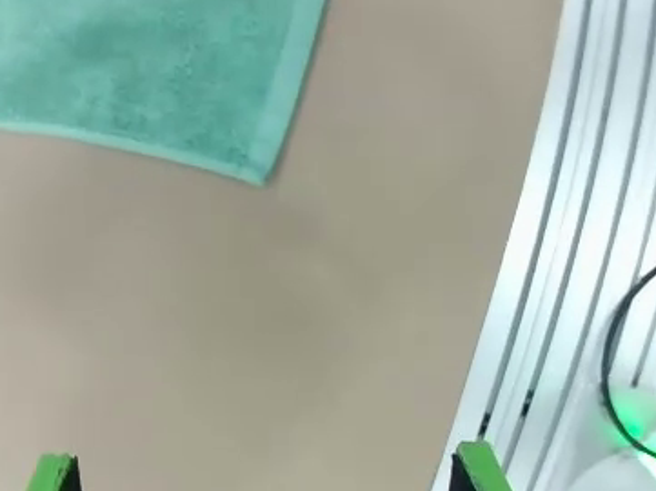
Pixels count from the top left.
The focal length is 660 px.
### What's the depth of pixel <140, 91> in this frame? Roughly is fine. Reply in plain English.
In camera coordinates, pixel <140, 91> has a depth of 39 cm.

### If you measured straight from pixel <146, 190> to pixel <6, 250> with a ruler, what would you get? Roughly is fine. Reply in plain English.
The real-world distance between pixel <146, 190> and pixel <6, 250> is approximately 11 cm.

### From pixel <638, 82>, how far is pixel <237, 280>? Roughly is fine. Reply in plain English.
From pixel <638, 82> to pixel <237, 280> it is 36 cm.

